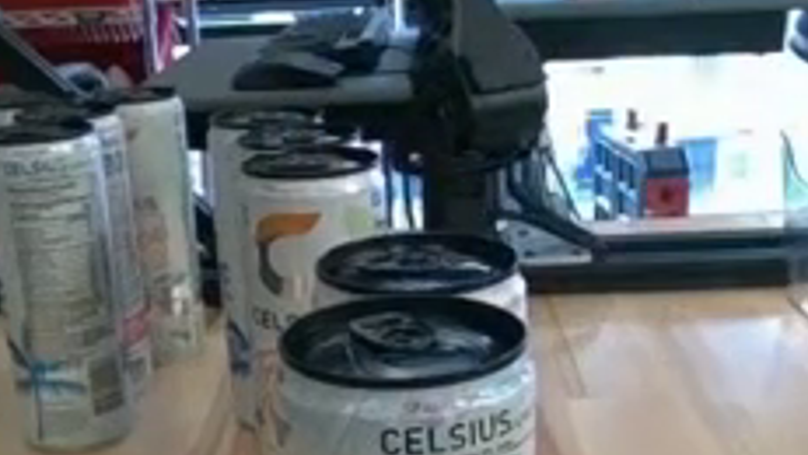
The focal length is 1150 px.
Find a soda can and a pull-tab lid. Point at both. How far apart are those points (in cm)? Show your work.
Soda can: pixel (40, 155), depth ≈ 51.3 cm
Pull-tab lid: pixel (390, 344), depth ≈ 20.6 cm
Offset across the image ≈ 17.2 cm
Depth offset = 51.3 - 20.6 = 30.7 cm
Straight-line distance = √(offset across the image² + depth offset²) = √(17.2² + 30.7²) = 35.2 cm
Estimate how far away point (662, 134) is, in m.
2.91
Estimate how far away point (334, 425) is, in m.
0.20
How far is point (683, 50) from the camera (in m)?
1.26
